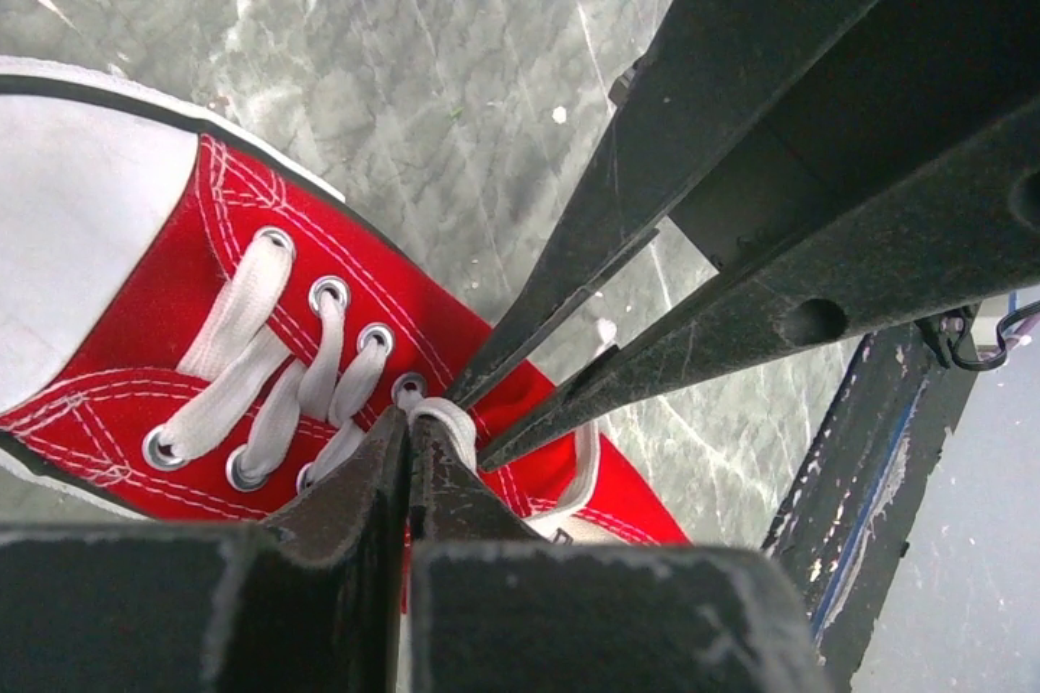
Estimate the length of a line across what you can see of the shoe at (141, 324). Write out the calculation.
Physical span ≈ 8.3 cm
Edges: (40, 482), (260, 141)
Span in the image = √((260 - 40)² + (482 - 141)²) = 406 px
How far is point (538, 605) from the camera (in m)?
0.03
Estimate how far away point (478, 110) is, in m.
0.21
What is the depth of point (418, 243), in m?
0.20
